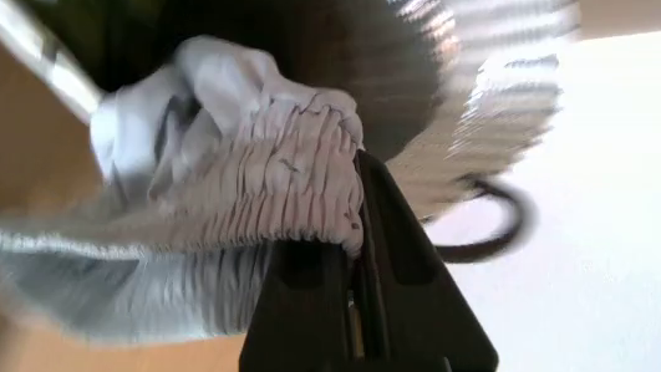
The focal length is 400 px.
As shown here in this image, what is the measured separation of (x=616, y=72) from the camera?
0.75 m

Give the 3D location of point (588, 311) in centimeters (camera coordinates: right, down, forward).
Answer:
(39.2, 19.1, 62.8)

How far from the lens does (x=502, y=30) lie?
1.600ft

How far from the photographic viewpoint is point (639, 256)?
61.2cm

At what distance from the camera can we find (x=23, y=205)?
1.775ft

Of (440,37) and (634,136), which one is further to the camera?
(634,136)

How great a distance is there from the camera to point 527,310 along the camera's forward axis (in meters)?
0.69

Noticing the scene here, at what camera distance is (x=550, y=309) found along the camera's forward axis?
662 mm

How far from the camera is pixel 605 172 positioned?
0.69 metres

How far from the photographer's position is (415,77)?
58.5 cm

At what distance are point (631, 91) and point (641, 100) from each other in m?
0.03

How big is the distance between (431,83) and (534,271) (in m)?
0.38

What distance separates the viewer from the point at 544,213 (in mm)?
733

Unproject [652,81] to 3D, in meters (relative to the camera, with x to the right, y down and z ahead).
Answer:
(0.551, -0.179, 0.702)

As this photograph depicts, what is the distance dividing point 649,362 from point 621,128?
37.3 cm

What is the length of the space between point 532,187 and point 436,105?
329 mm

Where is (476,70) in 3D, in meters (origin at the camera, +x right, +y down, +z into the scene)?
(0.192, -0.153, 0.537)

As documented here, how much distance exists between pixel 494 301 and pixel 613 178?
0.933ft

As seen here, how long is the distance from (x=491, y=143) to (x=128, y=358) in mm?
637

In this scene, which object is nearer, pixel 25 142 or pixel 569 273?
pixel 25 142

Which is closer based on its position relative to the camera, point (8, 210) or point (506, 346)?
point (8, 210)
